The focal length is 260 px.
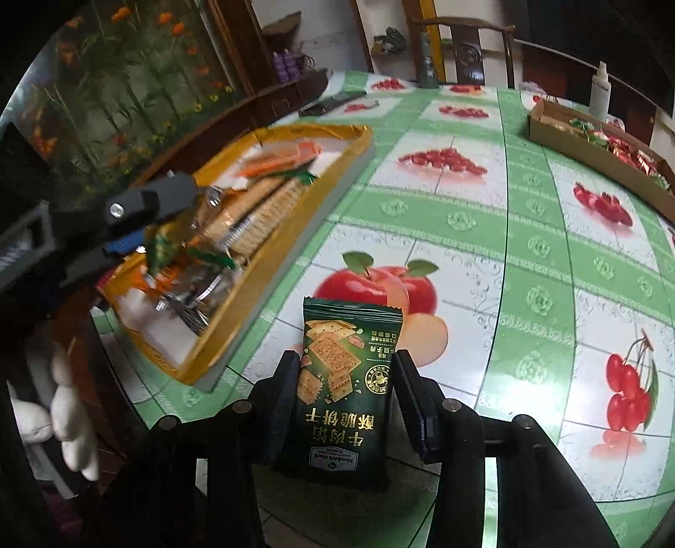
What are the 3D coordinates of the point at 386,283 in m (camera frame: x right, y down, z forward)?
(0.027, -0.005, 0.166)

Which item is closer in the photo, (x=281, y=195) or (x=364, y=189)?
(x=281, y=195)

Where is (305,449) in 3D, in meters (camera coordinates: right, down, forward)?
(-0.016, 0.064, 0.089)

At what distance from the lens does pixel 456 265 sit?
161 mm

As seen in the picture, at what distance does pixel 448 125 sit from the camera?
29.1cm

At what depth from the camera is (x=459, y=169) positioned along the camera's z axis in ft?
0.731

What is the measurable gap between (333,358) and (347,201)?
0.158m

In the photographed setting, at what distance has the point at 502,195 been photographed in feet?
0.624

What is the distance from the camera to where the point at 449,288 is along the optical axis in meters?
0.153

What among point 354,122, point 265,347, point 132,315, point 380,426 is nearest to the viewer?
point 380,426

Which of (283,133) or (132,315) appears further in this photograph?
(283,133)

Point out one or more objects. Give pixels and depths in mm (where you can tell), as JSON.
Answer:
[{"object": "dark green cracker packet", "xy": [346, 392], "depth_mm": 102}, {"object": "fruit-print tablecloth", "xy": [464, 236], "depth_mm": 174}, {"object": "white bottle", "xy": [599, 91]}, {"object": "wooden chair", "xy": [464, 47]}, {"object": "gold tray", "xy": [295, 211], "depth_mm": 171}, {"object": "pea packet", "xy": [163, 249]}]

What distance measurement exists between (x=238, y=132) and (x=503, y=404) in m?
1.426

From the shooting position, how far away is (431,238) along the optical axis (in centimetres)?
17.9

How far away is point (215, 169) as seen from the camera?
27.9 centimetres

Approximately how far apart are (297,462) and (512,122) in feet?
1.600

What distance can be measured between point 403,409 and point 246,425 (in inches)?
2.13

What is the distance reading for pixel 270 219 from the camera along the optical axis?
177 millimetres
